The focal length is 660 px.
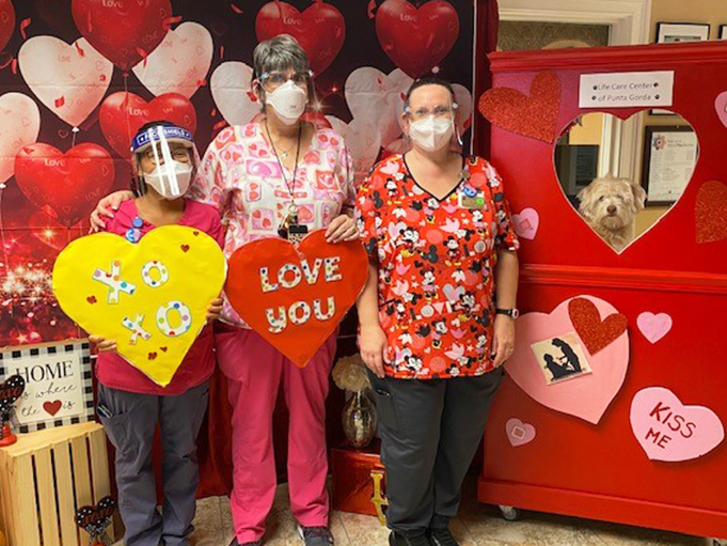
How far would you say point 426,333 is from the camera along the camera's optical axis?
1.84m

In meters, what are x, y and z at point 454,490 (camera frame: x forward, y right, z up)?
(2.04, 0.28, -0.67)

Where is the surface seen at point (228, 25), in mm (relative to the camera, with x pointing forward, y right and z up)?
(2174, -444, 818)

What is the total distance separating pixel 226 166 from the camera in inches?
73.1

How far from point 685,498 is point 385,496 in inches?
36.4

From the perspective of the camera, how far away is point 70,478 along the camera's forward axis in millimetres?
1975

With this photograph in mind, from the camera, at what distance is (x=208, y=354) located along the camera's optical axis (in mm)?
1928

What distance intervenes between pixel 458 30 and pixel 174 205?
4.04 feet

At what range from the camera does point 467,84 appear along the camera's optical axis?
7.94 ft

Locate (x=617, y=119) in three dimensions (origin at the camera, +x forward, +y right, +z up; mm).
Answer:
(1889, 717, 434)

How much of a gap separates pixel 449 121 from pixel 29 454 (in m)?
1.52

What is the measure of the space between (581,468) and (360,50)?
1585mm

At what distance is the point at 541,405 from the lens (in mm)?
2133

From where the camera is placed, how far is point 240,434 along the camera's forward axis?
6.71 ft

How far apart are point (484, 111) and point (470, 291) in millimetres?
583

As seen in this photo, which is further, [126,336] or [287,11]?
[287,11]

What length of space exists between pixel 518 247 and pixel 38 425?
1555mm

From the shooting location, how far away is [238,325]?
6.31 ft

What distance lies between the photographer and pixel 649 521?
210 centimetres

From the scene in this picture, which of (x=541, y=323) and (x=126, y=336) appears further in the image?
(x=541, y=323)
